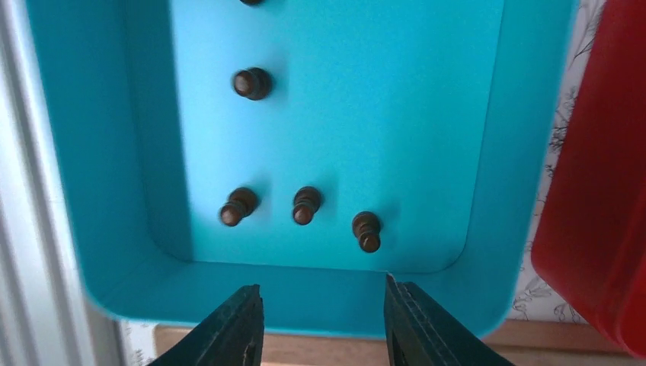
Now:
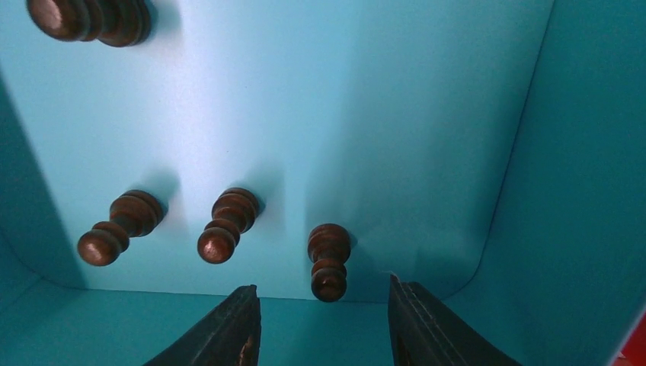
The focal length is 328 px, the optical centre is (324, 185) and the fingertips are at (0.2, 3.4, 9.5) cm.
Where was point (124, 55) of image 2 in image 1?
[255, 104]
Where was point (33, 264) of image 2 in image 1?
[160, 242]
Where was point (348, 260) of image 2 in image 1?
[380, 233]
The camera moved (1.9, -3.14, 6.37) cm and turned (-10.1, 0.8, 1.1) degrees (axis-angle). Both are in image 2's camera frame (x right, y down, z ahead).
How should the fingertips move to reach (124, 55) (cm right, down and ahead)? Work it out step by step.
Same point in image 1: (255, 104)
Lens distortion: small
Without the rotation = (255, 104) rotated by (10.1, -0.8, -1.1) degrees = (244, 40)
Parallax in x = 244 − 124 = 120 px
Pixels from centre = 244 − 324 = -80 px
Depth = (focal length × move right − pixels from centre × move ahead) ÷ parallax = (328 × 1.9 − (-80) × 6.37) ÷ 120 = (623.2 − (-509.6)) ÷ 120 = 1132.8 ÷ 120 = 9.4 cm
Right of the camera = (x − centre x) × depth ÷ focal length = (124 − 324) × 9.4 ÷ 328 = -5.7 cm
Down from the camera = (y − centre y) × depth ÷ focal length = (55 − 185) × 9.4 ÷ 328 = -3.7 cm
Offset = (right, down, depth) − fingertips = (-5.7, -3.7, 9.4) − (0.2, 3.4, 9.5) = (-5.9, -7.1, -0.1) cm
Is that point where the fingertips would close? no
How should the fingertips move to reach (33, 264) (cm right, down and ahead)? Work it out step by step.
Same point in image 1: (160, 242)
Lens distortion: small
Without the rotation = (160, 242) rotated by (10.1, -0.8, -1.1) degrees = (157, 187)
Parallax in x = 157 − 33 = 124 px
Pixels from centre = 157 − 324 = -167 px
Depth = (focal length × move right − pixels from centre × move ahead) ÷ parallax = (328 × 1.9 − (-167) × 6.37) ÷ 124 = (623.2 − (-1063.79)) ÷ 124 = 1686.99 ÷ 124 = 13.6 cm
Right of the camera = (x − centre x) × depth ÷ focal length = (33 − 324) × 13.6 ÷ 328 = -12.1 cm
Down from the camera = (y − centre y) × depth ÷ focal length = (264 − 185) × 13.6 ÷ 328 = 3.3 cm
Offset = (right, down, depth) − fingertips = (-12.1, 3.3, 13.6) − (0.2, 3.4, 9.5) = (-12.3, -0.1, 4.1) cm
Is that point where the fingertips would close? no
